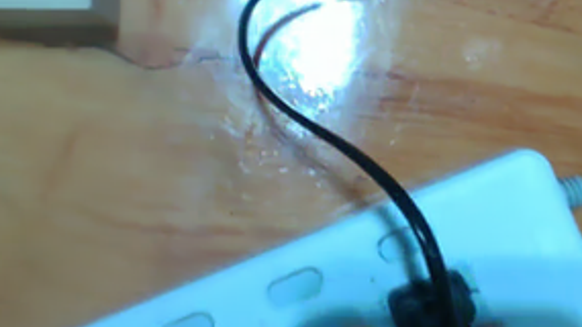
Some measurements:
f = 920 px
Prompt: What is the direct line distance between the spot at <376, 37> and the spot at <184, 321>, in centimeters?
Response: 13.1 cm

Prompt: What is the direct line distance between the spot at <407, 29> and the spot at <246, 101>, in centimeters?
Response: 6.9 cm

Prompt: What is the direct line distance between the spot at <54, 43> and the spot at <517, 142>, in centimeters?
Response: 18.5 cm

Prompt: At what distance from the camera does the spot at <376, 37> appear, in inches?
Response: 14.2 in

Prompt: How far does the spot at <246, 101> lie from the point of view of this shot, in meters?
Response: 0.361 m

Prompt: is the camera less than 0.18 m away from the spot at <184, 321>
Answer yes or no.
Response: no

